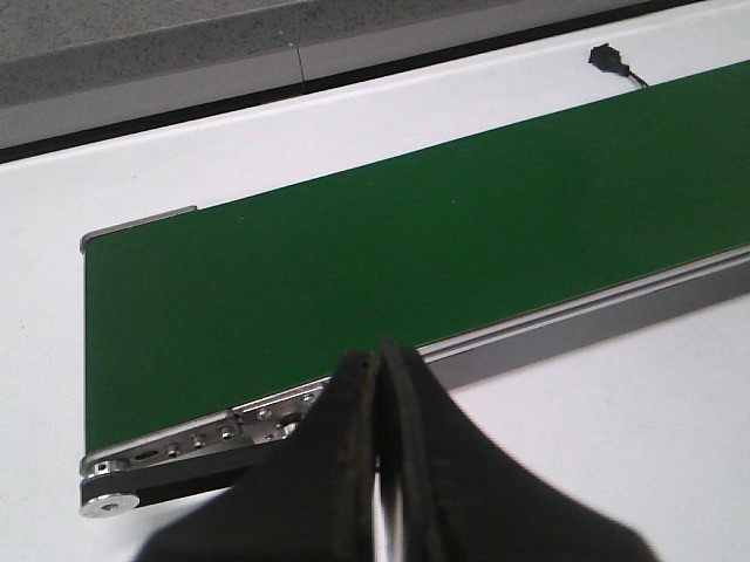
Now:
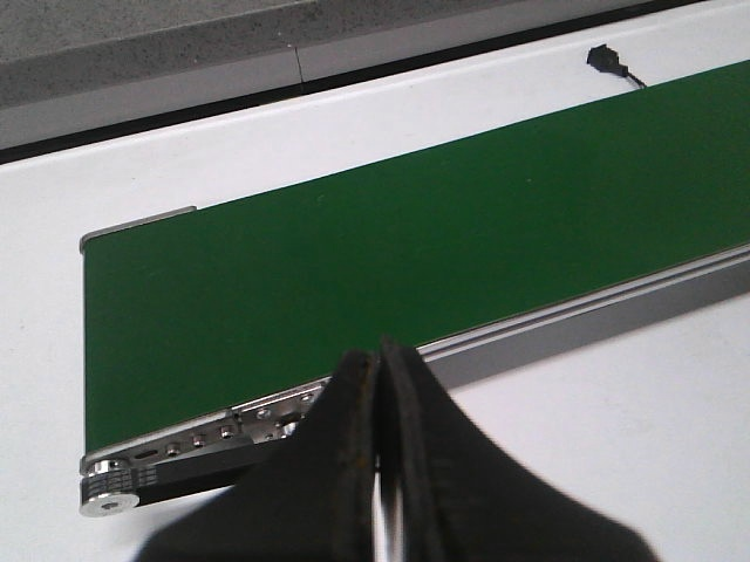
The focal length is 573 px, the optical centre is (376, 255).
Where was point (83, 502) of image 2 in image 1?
[83, 504]
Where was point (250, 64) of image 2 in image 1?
[250, 64]
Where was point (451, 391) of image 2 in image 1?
[451, 392]
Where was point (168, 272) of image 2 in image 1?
[168, 272]
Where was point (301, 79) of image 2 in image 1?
[302, 78]
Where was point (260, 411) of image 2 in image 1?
[261, 411]
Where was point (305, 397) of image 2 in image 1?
[306, 397]
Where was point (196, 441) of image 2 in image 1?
[196, 442]
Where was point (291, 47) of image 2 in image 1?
[292, 46]
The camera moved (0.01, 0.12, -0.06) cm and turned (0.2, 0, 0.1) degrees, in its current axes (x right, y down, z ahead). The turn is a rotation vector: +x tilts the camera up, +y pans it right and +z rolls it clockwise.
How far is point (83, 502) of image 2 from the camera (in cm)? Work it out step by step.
Match in image 1: (83, 504)
Lens distortion: small
Without the rotation = (83, 504) rotated by (-0.2, 0, -0.1) degrees = (83, 507)
Shift in y = 507 - 502 = 5 px, too small to triangulate
Estimated depth ~ 28.4 cm
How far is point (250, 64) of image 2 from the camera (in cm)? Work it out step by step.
Match in image 1: (250, 64)
Lens distortion: small
Without the rotation = (250, 64) rotated by (-0.2, 0, -0.1) degrees = (250, 66)
Shift in y = 66 - 64 = 2 px, too small to triangulate
Estimated depth ~ 53.4 cm
